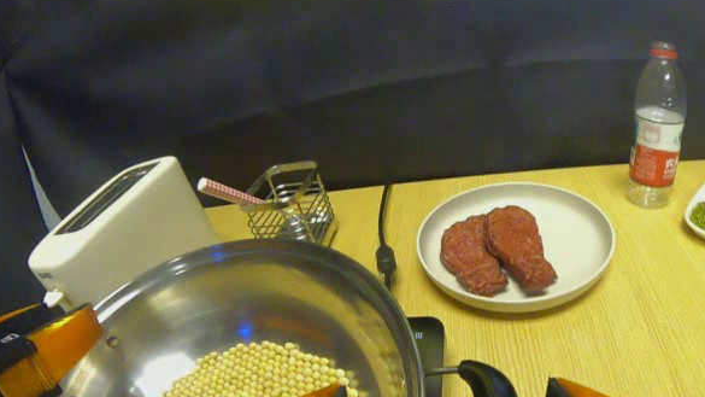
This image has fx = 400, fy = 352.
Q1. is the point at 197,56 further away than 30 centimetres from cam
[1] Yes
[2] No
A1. [1]

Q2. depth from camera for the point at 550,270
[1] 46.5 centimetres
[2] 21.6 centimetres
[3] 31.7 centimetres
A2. [3]

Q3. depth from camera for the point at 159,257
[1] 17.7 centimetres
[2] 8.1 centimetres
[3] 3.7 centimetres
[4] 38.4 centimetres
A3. [4]

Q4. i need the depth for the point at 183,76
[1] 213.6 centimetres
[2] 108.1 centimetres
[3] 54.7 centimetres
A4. [3]

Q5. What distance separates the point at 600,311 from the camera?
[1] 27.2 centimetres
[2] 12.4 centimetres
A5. [1]

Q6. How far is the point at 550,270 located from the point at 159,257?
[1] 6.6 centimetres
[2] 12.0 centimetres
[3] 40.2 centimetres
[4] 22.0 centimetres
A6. [3]

